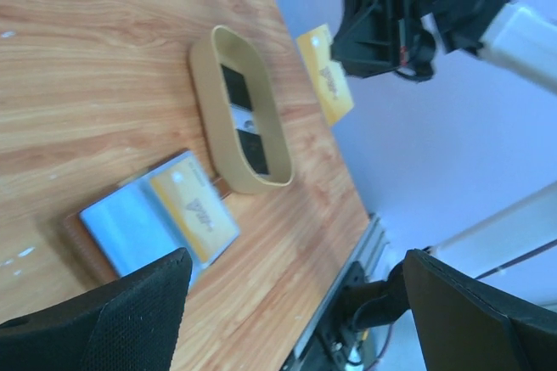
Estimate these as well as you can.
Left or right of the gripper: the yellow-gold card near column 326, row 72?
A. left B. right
B
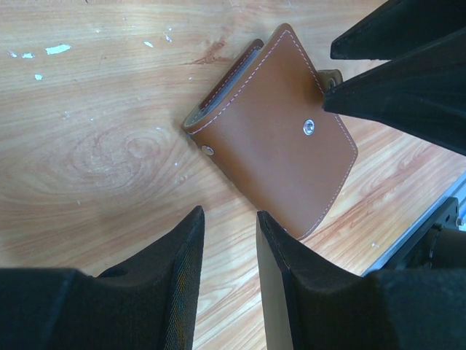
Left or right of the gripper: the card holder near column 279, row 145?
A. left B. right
B
